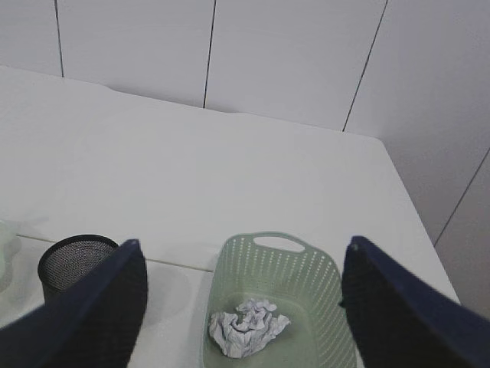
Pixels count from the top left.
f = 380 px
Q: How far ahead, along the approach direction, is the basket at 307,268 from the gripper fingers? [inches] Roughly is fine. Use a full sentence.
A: For the fingertips to be even with the basket at 307,268, the arm must advance 12 in.
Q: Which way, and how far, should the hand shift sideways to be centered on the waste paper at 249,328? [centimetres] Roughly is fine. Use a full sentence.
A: Seen from the wrist camera, the waste paper at 249,328 is offset from the fingertips by 1 cm to the right.
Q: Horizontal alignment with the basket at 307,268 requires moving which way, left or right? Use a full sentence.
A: Aligning the TCP with the basket at 307,268 requires a shift to the right.
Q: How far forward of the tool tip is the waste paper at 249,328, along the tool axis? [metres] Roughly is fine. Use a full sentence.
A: Measured along the approach axis, the fingertips are short of the waste paper at 249,328 by 0.22 m.
